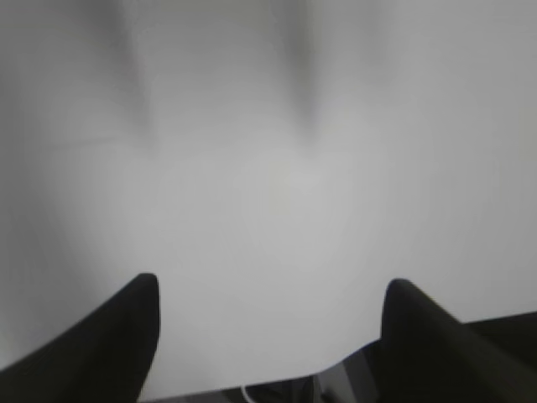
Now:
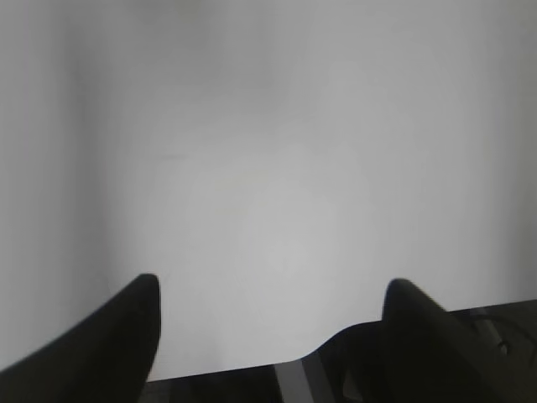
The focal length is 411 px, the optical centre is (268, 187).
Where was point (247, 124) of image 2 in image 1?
[196, 97]
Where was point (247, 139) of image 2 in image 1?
[199, 121]
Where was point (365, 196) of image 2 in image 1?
[386, 189]
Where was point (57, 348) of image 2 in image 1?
on the gripper
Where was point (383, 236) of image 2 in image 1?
[411, 241]
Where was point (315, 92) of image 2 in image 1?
[304, 34]
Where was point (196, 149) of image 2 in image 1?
[119, 143]
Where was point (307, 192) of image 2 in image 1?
[299, 191]
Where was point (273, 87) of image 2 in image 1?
[231, 31]
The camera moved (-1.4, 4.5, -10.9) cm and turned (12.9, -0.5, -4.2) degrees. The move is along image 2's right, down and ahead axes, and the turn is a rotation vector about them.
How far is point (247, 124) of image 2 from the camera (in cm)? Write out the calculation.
In image 1: (196, 97)
Lens distortion: small
Without the rotation = (196, 97) rotated by (-12.9, 0.5, 4.2) degrees = (205, 186)
Disparity in y = 186 − 124 = 62 px
Pixels from centre = 186 − 187 = -1 px
Depth = (focal length × move down − pixels from centre × move ahead) ÷ disparity = (411 × 4.5 − (-1) × (-10.9)) ÷ 62 = (1849.5 − 10.9) ÷ 62 = 1838.6 ÷ 62 = 29.7 cm
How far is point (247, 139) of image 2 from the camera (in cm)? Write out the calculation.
In image 1: (199, 121)
Lens distortion: small
Without the rotation = (199, 121) rotated by (-12.9, 0.5, 4.2) degrees = (205, 209)
Disparity in y = 209 − 139 = 70 px
Pixels from centre = 209 − 187 = 22 px
Depth = (focal length × move down − pixels from centre × move ahead) ÷ disparity = (411 × 4.5 − 22 × (-10.9)) ÷ 70 = (1849.5 − (-239.8)) ÷ 70 = 2089.3 ÷ 70 = 29.8 cm
